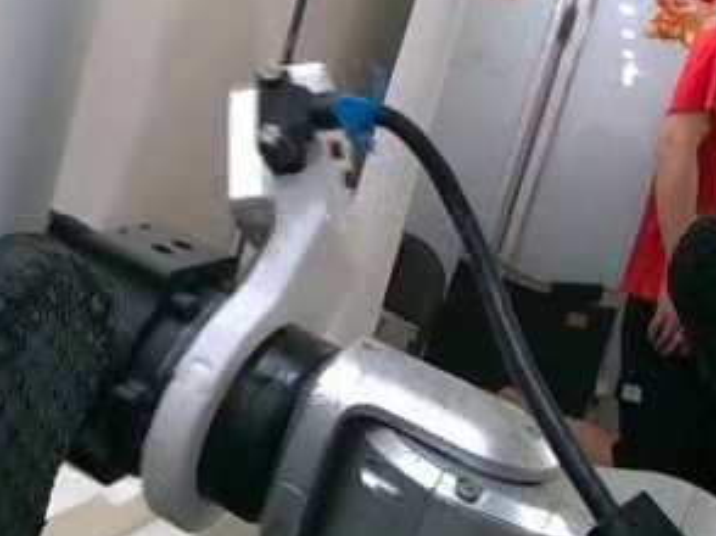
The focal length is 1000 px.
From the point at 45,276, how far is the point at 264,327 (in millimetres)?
152

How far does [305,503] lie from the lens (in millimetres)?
227

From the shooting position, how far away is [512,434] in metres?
0.230

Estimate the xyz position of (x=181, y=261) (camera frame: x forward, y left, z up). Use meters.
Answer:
(0.252, 0.045, 0.002)

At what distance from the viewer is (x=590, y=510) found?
0.217 meters

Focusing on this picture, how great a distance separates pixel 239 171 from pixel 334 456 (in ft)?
0.252

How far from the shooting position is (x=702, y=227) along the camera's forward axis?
0.106 meters

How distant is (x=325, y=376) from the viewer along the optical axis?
233 mm

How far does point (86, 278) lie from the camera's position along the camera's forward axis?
99 millimetres

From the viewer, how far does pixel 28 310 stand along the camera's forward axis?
83 mm

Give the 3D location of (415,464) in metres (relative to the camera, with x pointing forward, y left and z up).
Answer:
(0.224, -0.013, -0.043)

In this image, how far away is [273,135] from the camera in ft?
0.828

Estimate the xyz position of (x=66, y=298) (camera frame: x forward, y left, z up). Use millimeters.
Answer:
(92, 27, -3)

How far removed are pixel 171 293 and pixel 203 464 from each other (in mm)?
41

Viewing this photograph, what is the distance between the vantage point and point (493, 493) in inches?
8.68
